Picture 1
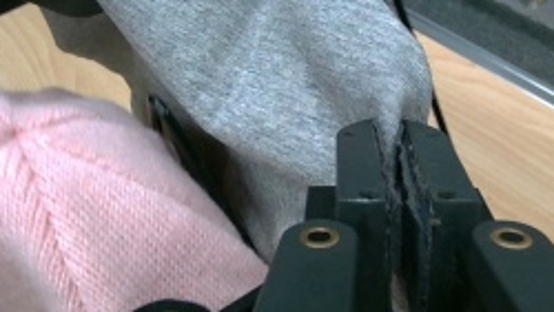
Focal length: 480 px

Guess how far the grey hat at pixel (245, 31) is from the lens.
The grey hat at pixel (245, 31) sits about 12.6 cm away.
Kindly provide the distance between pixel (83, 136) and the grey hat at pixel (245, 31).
About 4.7 cm, straight-line.
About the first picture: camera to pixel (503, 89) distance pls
Roughly 35.0 cm from the viewpoint.
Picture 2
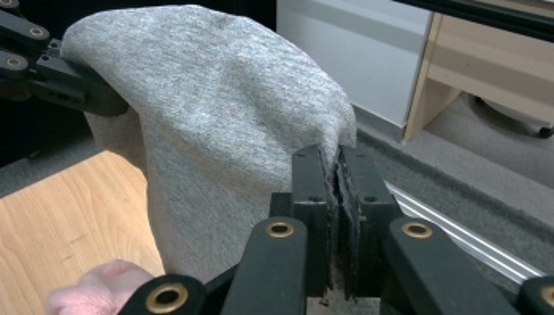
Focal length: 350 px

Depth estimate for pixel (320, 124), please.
That's 11.3 cm.
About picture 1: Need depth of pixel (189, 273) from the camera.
I'd say 11.1 cm.
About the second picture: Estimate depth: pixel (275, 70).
Around 12.4 cm.
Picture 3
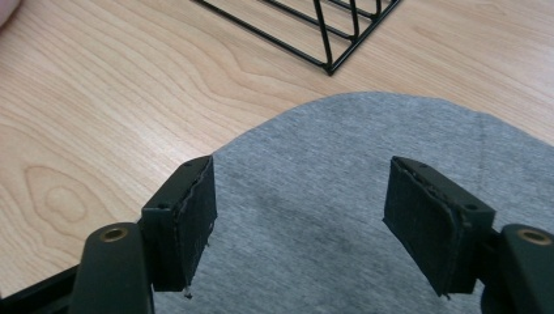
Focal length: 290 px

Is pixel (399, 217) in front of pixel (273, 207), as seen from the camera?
Yes.
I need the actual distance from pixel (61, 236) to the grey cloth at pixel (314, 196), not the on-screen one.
Best guess: 11.7 cm.
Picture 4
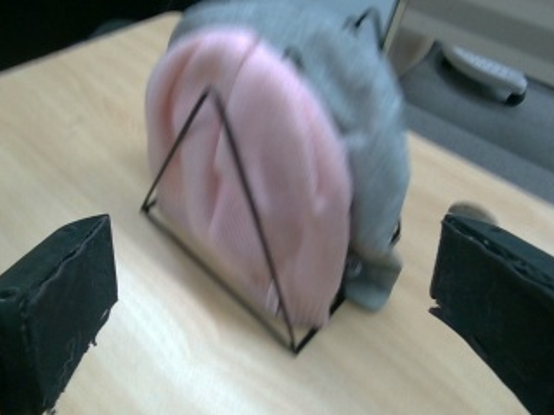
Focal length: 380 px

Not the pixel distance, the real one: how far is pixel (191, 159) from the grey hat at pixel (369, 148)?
Somewhere around 10.8 cm.
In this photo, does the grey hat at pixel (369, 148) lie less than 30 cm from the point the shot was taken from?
Yes.
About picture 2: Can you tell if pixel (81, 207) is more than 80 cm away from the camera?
No.
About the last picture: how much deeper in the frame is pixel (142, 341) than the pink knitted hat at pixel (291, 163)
Pixel (142, 341) is 7.6 cm farther back.
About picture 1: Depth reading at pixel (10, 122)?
It's 11.9 cm away.
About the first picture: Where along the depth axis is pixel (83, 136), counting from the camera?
About 12.6 cm.
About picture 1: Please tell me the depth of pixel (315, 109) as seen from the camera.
It's about 11.8 cm away.
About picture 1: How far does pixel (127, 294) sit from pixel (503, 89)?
I'd say 32.7 cm.
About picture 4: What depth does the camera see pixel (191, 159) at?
Roughly 23.6 cm from the viewpoint.
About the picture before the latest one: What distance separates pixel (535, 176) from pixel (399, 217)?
Somewhere around 10.2 cm.
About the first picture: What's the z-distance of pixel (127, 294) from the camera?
About 10.9 cm from the camera.
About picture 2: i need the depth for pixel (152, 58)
Roughly 14.6 cm.
